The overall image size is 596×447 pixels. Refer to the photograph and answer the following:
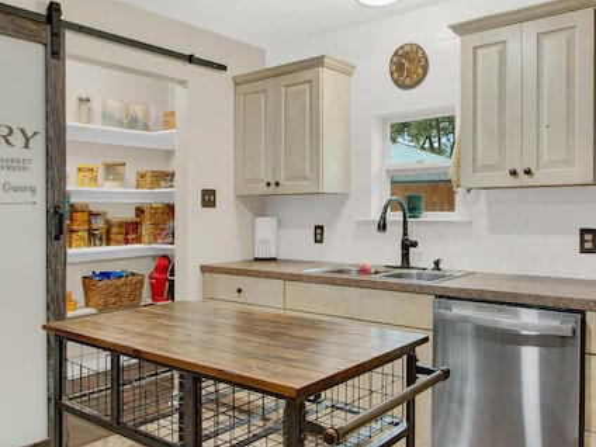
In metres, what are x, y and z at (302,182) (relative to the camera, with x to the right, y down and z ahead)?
(0.04, -0.27, 3.53)

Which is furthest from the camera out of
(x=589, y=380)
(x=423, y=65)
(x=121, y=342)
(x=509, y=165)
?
(x=423, y=65)

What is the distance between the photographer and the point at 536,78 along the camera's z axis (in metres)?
2.53

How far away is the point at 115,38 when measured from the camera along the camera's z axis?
10.5ft

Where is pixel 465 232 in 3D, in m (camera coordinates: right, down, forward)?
(0.98, 0.05, 3.10)

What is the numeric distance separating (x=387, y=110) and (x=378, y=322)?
1455 mm

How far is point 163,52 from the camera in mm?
3445

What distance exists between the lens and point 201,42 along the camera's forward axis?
371 centimetres

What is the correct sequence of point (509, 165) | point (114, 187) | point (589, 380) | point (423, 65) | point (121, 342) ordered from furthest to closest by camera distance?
point (114, 187) → point (423, 65) → point (509, 165) → point (589, 380) → point (121, 342)

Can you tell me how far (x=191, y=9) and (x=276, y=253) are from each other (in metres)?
1.76

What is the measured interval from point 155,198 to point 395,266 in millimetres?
2368

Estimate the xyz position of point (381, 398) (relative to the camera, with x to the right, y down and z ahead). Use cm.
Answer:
(42, 87, 265)

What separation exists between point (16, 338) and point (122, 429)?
56.3 inches

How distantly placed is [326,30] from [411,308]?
2.11m

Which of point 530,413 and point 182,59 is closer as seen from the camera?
point 530,413

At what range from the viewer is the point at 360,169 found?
3613 millimetres

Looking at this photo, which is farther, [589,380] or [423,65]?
[423,65]

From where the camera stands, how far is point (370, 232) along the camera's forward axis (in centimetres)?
356

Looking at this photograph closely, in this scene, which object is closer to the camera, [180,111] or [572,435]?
[572,435]

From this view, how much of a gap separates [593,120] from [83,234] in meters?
3.60

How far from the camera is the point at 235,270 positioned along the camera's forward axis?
3.45 meters

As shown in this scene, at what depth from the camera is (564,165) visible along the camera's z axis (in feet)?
8.08

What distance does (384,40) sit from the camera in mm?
3477
